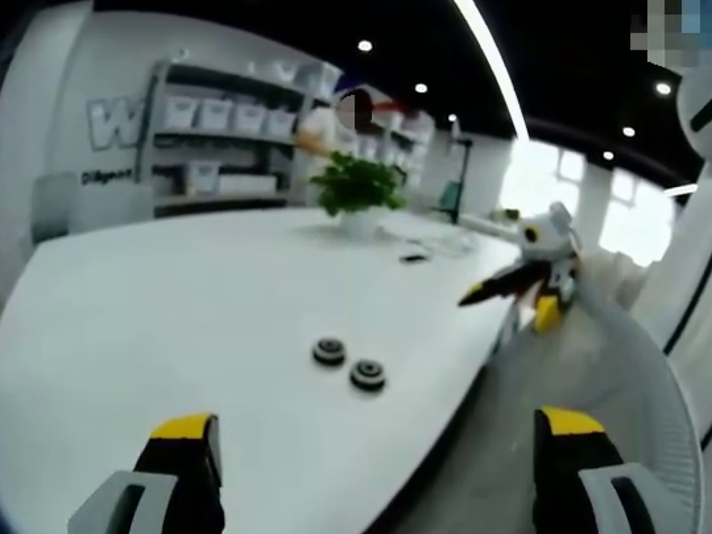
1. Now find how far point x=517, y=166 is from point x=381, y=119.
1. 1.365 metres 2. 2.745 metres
2
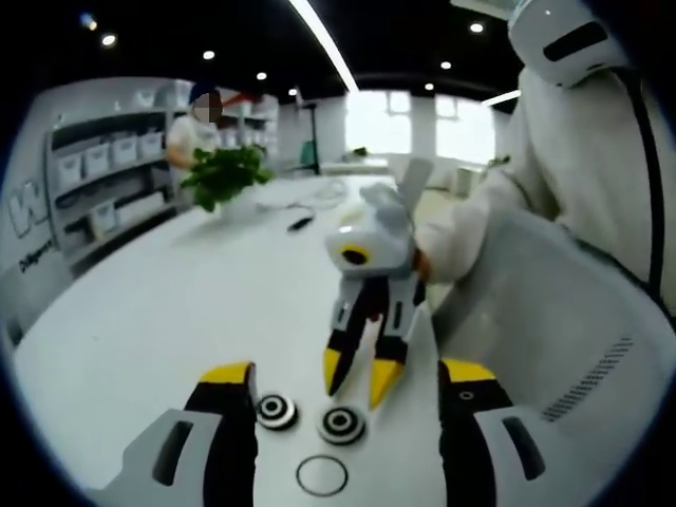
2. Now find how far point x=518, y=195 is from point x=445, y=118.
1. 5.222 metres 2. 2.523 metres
1
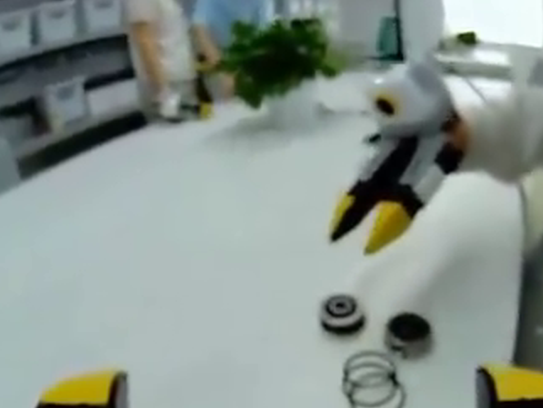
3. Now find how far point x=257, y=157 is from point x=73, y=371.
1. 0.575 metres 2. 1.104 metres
1
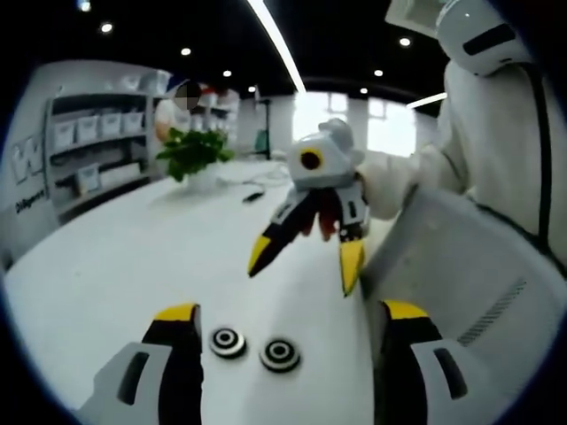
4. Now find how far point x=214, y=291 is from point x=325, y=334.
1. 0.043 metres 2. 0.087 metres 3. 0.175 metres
3
